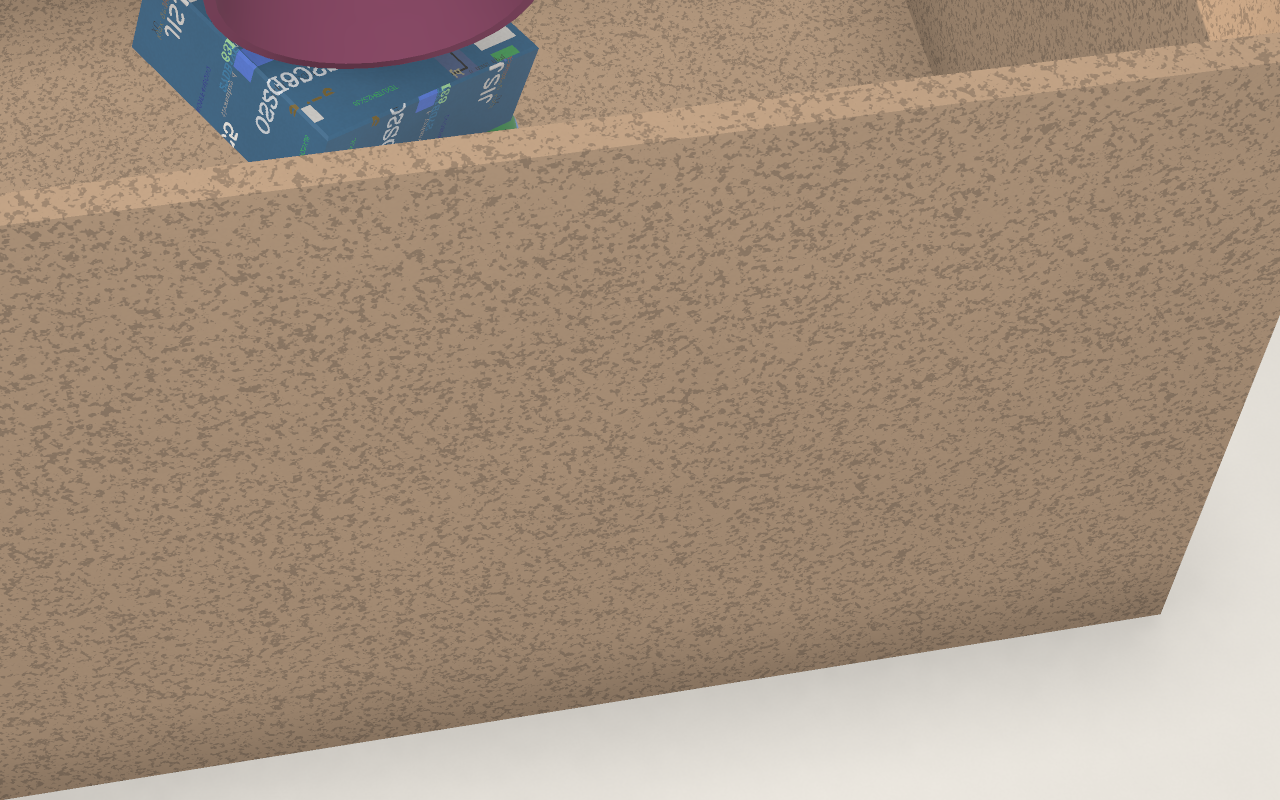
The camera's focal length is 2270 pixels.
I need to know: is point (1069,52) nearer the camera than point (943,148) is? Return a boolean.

False

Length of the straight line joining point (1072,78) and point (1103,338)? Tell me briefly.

~8.8 centimeters

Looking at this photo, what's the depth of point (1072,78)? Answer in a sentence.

Point (1072,78) sits about 45.0 centimeters away.

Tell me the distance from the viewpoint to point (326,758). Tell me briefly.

Roughly 60.1 centimeters from the viewpoint.

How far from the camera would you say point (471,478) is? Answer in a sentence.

The depth is 51.6 centimeters.

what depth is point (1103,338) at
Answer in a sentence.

Point (1103,338) sits about 52.0 centimeters away.

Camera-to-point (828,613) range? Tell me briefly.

Close to 59.7 centimeters.

